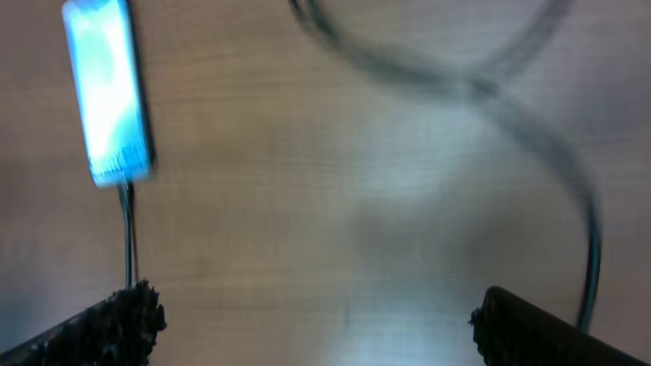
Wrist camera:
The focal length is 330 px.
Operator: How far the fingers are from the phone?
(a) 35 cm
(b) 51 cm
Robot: a
